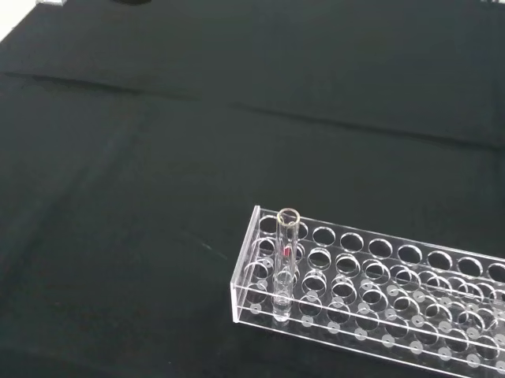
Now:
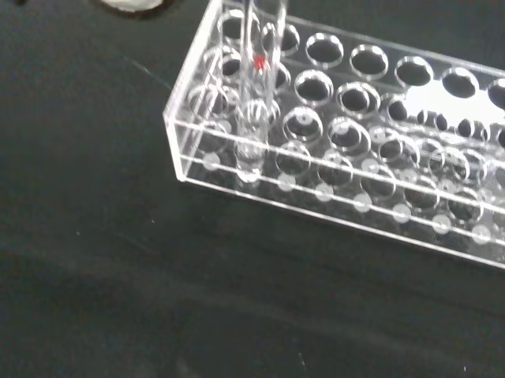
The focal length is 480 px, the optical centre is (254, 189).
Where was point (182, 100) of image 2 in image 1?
[240, 272]
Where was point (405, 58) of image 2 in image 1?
[374, 239]
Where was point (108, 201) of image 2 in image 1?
[188, 340]
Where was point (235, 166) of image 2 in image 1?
[272, 311]
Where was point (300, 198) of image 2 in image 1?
[317, 332]
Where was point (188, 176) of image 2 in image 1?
[240, 319]
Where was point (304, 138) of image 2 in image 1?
[316, 291]
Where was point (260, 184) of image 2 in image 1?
[289, 323]
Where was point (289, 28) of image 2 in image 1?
[302, 224]
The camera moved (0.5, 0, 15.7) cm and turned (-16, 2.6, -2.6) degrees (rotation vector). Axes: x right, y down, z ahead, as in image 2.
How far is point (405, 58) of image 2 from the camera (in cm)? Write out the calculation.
Same point in image 1: (374, 239)
Lens distortion: small
With the camera's turn undone = (374, 239) rotated by (16, -2.6, 2.6) degrees = (353, 109)
Shift in x = 353 - 405 = -52 px
Pixels from centre = 353 - 254 = 99 px
Depth = (focal length * move right - pixels from centre * move ahead) / shift = (480 * 0.5 - 99 * 15.7) / (-52) = (240 - 1554.3) / (-52) = -1314.3 / (-52) = 25.3 cm
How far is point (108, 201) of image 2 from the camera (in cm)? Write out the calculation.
Same point in image 1: (188, 340)
Lens distortion: small
With the camera's turn undone = (188, 340) rotated by (16, -2.6, 2.6) degrees = (165, 198)
Shift in x = 165 - 108 = 57 px
Pixels from centre = 165 - 254 = -89 px
Depth = (focal length * move right - pixels from centre * move ahead) / shift = (480 * 0.5 - (-89) * 15.7) / 57 = (240 - (-1397.3)) / 57 = 1637.3 / 57 = 28.7 cm
